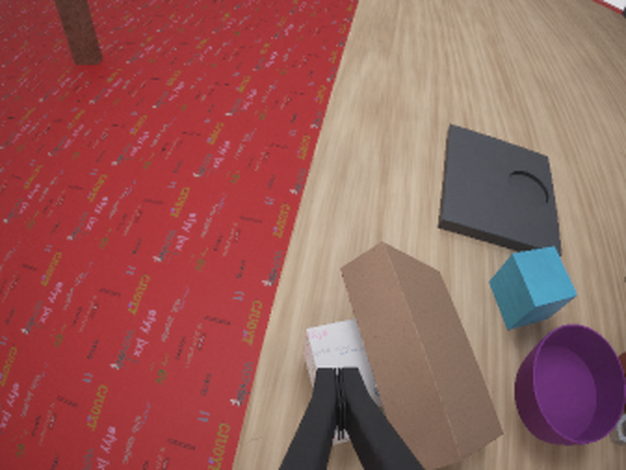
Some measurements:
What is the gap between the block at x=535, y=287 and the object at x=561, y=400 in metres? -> Around 0.014 m.
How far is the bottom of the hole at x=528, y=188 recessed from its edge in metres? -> Around 0.005 m.
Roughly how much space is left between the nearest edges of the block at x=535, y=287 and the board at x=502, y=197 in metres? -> Around 0.018 m.
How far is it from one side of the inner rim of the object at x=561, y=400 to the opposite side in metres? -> Around 0.075 m.
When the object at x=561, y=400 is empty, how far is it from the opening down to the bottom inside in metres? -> Around 0.027 m.
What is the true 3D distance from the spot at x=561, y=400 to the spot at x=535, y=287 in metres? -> Around 0.081 m.
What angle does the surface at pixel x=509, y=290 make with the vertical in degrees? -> Around 0 deg.
